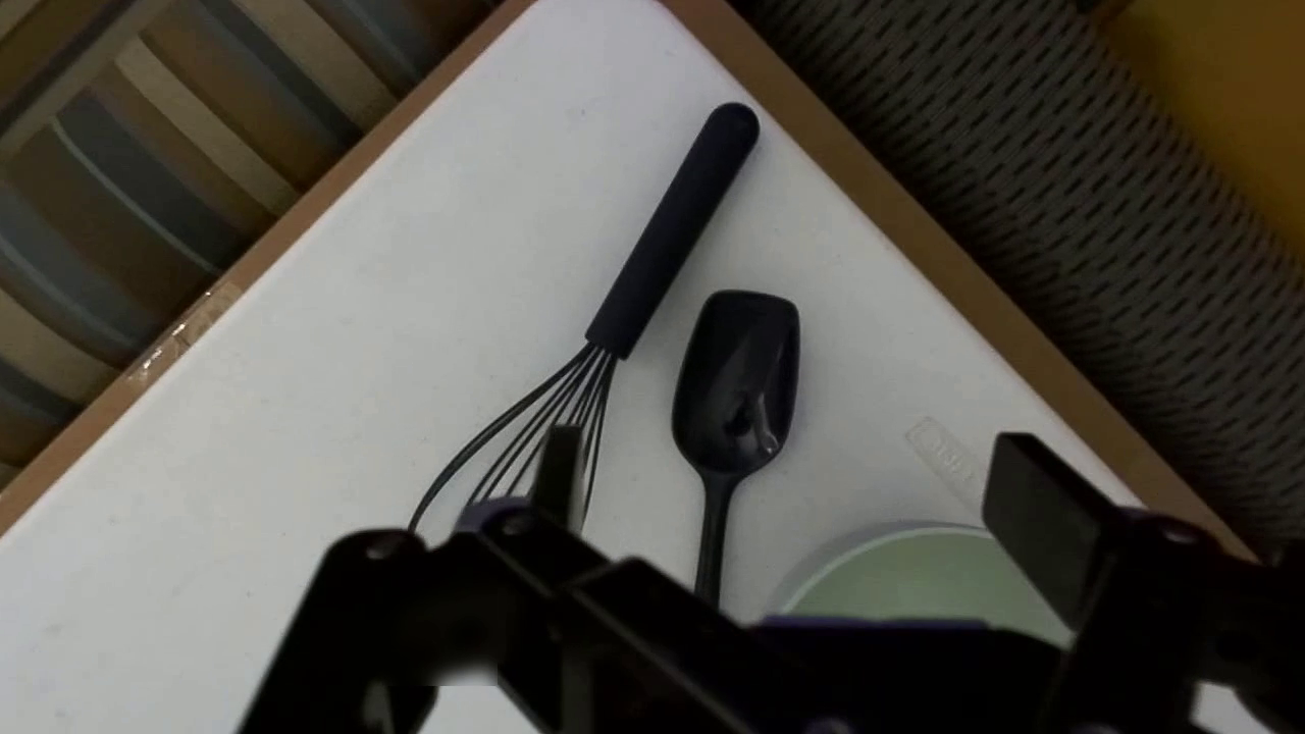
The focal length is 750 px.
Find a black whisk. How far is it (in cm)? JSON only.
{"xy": [568, 401], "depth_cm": 33.9}
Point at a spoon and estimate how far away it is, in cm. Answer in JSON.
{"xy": [731, 416], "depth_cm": 31.1}
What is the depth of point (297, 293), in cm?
33.3
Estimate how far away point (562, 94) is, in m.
0.334
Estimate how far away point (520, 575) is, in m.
0.103
